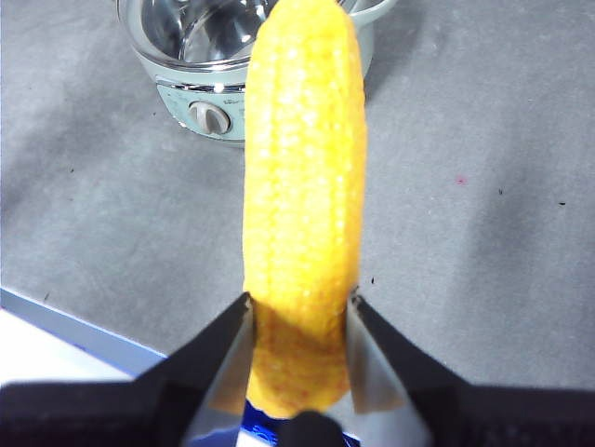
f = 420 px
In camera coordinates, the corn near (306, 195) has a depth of 5 inches.
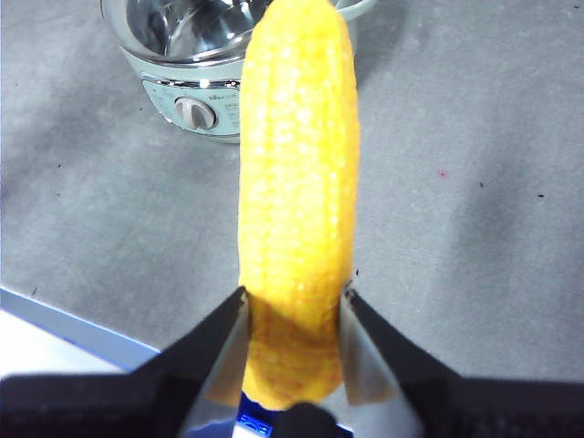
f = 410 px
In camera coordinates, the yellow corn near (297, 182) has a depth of 5 inches.
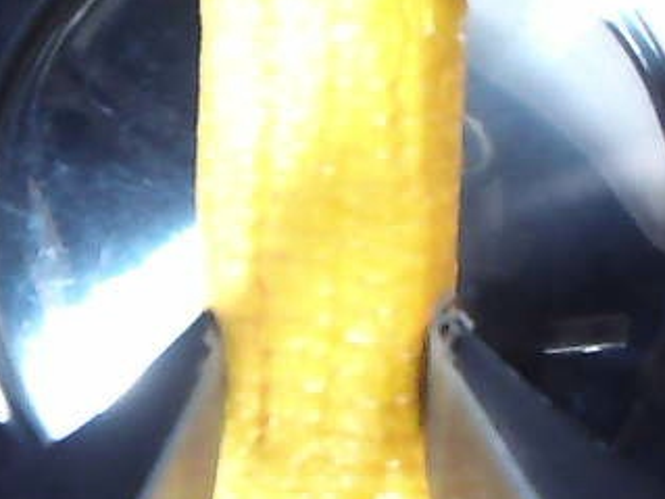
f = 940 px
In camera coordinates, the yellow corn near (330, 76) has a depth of 5 inches.
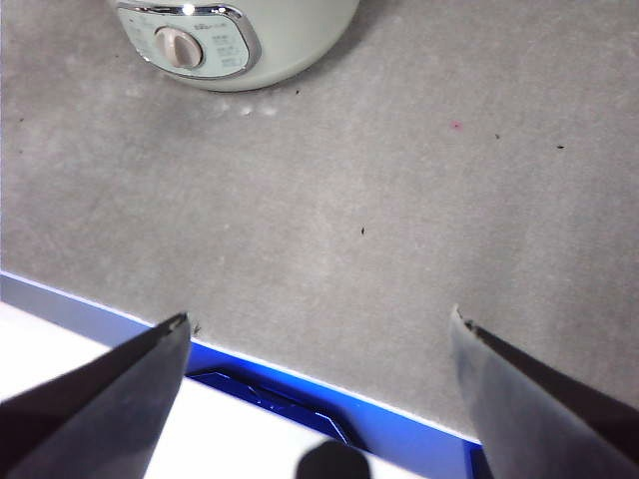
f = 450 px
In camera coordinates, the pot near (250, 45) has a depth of 15 inches.
